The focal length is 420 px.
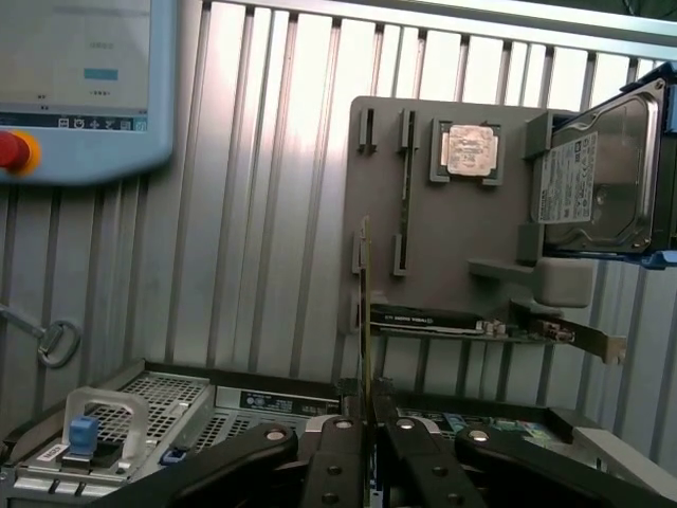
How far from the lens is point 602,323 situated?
39.5cm

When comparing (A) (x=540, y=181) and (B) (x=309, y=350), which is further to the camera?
(B) (x=309, y=350)

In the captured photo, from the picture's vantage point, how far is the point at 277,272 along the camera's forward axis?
0.383 m

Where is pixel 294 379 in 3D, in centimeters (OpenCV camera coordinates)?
(-3.8, 10.8, 37.4)

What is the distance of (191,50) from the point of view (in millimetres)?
373

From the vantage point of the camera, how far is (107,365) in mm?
383

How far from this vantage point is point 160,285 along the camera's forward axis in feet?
1.253

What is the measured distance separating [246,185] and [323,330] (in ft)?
0.493

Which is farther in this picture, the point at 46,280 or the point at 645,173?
the point at 46,280

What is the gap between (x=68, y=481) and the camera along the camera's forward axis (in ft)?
0.743

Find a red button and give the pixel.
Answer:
(13, 151)

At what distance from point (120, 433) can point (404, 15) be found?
405 millimetres

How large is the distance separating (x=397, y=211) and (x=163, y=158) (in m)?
0.203

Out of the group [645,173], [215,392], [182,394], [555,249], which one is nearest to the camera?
[645,173]

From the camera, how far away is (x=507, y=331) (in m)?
0.315

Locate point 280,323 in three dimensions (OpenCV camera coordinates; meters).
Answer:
(-0.052, 0.059, 0.386)

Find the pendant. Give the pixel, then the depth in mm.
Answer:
(75, 62), 341 mm

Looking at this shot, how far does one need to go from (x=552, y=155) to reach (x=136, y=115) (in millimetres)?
340

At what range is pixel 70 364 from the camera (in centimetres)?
38.2
